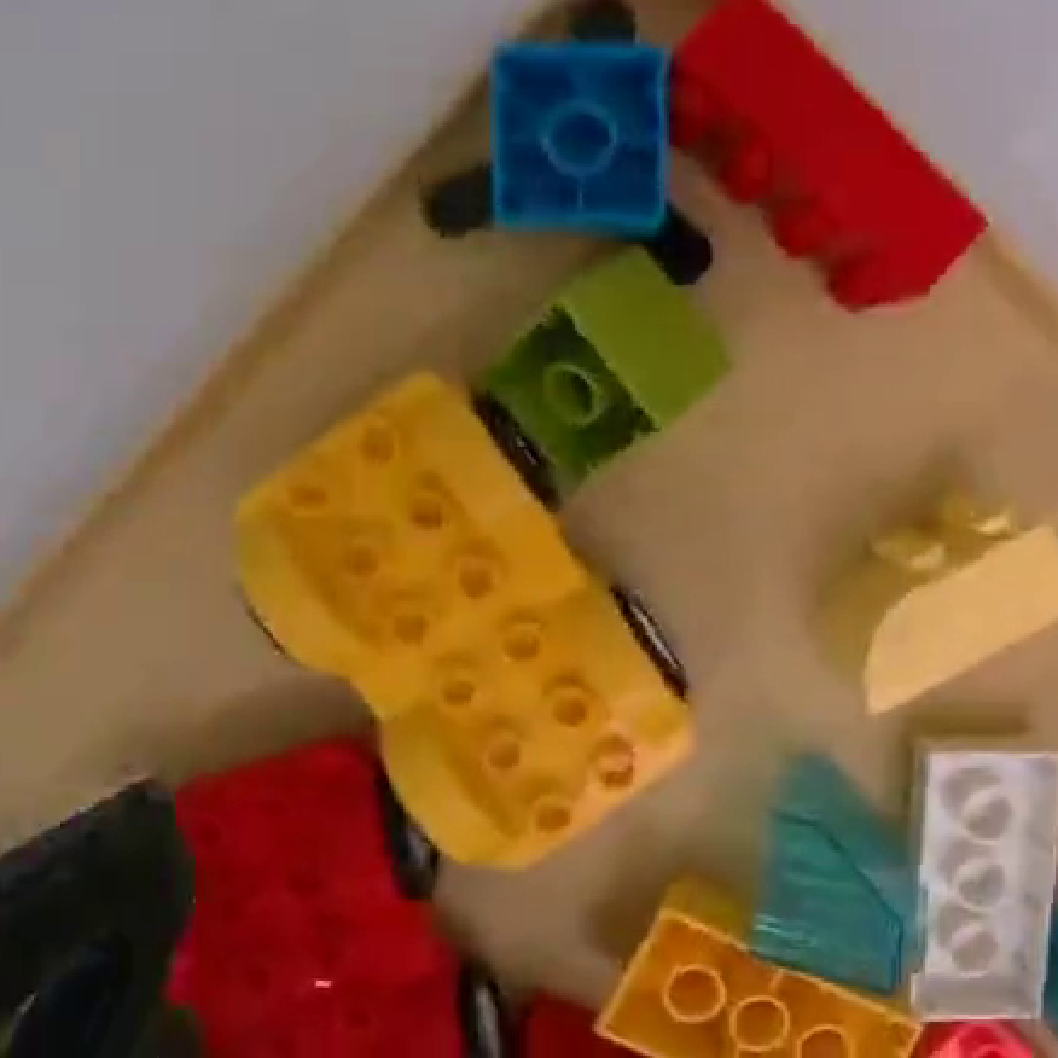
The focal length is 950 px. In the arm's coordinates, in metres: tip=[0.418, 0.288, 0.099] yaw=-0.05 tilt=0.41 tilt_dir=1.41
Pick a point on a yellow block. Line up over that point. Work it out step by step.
Yellow block: pixel (694, 996)
Where the gripper would land: (621, 636)
Error right in the image ≈ 0.016 m
Error up in the image ≈ -0.080 m
Image right, in the arm's axes = (cos(yaw), sin(yaw)) = (cos(-0.05), sin(-0.05)) = (0.999, -0.050)
Image up, in the arm's axes = (-sin(yaw), cos(yaw)) = (0.050, 0.999)
Move = error right × image right + error up × image up = 0.016 × (0.999, -0.050) + (-0.080) × (0.050, 0.999) = (0.012, -0.081) m
Target = tip + move = (0.418, 0.288) + (0.012, -0.081) = (0.430, 0.207) m
Distance to move = √(0.012² + (-0.081)²) = 0.082 m
Lined up before moving (within 0.02 m)? 0.082 ≥ 0.02, so no
